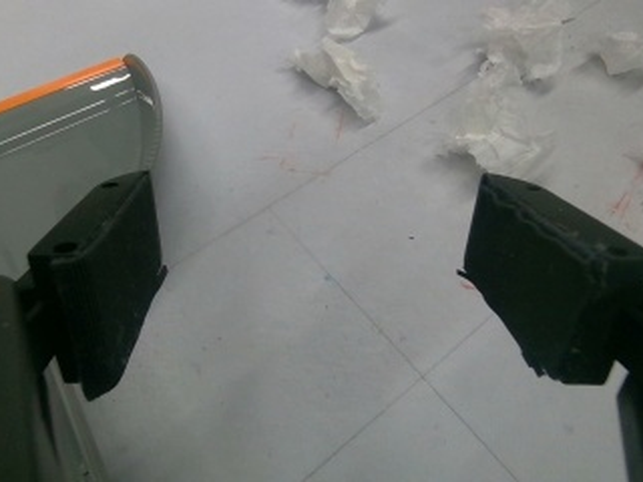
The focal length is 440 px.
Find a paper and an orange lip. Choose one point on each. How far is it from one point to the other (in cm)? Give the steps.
Paper: pixel (332, 65), depth ≈ 21.9 cm
Orange lip: pixel (79, 77), depth ≈ 23.5 cm
Offset across the image ≈ 13.6 cm
Depth offset = 23.5 − 21.9 = 1.6 cm
Straight-line distance = √(offset across the image² + depth offset²) = √(13.6² + 1.6²) = 13.7 cm
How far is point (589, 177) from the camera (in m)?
0.192
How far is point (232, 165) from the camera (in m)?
0.205
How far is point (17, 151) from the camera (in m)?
0.212
